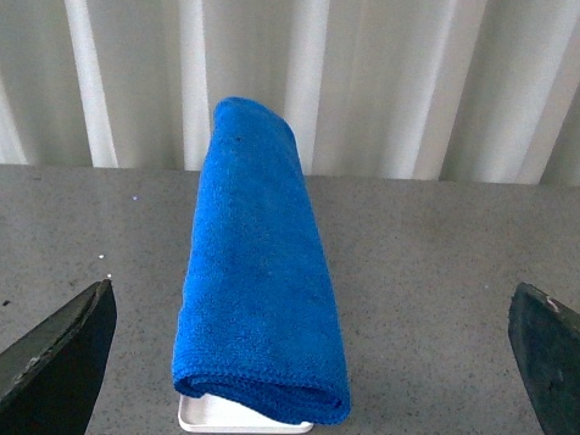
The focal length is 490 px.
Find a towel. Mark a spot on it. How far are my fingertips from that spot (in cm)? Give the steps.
Where the fingertips would meet: at (305, 302), depth ≈ 10.2 cm
Towel: at (257, 266), depth ≈ 33.1 cm
Ahead = object depth - fingertip depth = 33.1 - 10.2 = 22.9 cm
Right of the fingertips ≈ -1.3 cm
Down from the fingertips ≈ 2.3 cm
Distance = sqrt(ahead^2 + right^2 + down^2) = sqrt(22.9^2 + (-1.3)^2 + 2.3^2) = 23.1 cm
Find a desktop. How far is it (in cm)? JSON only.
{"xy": [20, 229], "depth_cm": 58.5}
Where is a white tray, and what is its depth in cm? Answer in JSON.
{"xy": [239, 422], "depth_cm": 37.6}
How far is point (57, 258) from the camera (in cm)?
54.2
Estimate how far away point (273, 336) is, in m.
0.291
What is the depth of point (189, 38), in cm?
62.6
